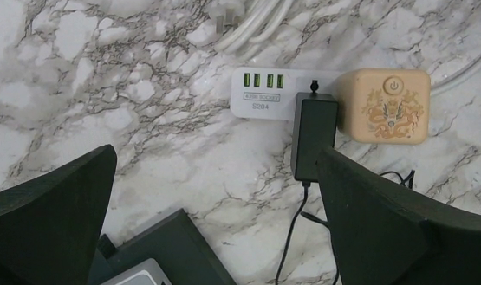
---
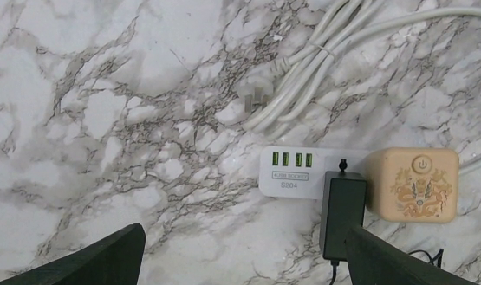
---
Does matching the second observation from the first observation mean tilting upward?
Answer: Yes.
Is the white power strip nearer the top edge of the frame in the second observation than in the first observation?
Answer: No.
